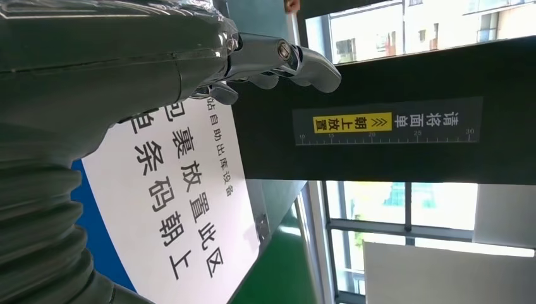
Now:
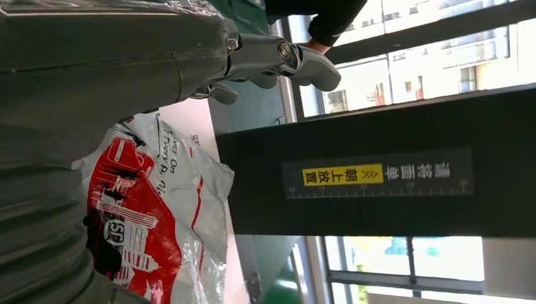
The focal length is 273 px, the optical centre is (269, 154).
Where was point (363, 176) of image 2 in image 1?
[372, 124]
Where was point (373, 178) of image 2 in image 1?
[382, 126]
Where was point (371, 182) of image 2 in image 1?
[380, 129]
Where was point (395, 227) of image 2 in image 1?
[399, 174]
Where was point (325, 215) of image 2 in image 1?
[333, 161]
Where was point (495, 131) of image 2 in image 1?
[510, 80]
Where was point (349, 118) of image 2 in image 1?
[358, 66]
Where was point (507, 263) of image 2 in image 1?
[499, 214]
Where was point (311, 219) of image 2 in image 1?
[320, 165]
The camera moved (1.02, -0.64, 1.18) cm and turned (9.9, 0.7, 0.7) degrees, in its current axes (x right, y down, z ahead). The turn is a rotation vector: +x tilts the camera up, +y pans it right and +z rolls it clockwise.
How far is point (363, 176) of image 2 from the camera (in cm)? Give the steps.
Match in image 1: (372, 124)
Lens distortion: small
With the camera's turn undone = (372, 124) rotated by (-9.9, -0.7, -0.7) degrees = (368, 170)
Parallax in y = 170 - 176 = -6 px, too small to triangulate
Estimated depth: about 32.2 cm
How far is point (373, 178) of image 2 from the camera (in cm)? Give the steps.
Match in image 1: (382, 126)
Lens distortion: small
With the camera's turn undone = (382, 126) rotated by (-9.9, -0.7, -0.7) degrees = (378, 172)
Parallax in y = 172 - 178 = -6 px, too small to triangulate
Estimated depth: about 31.8 cm
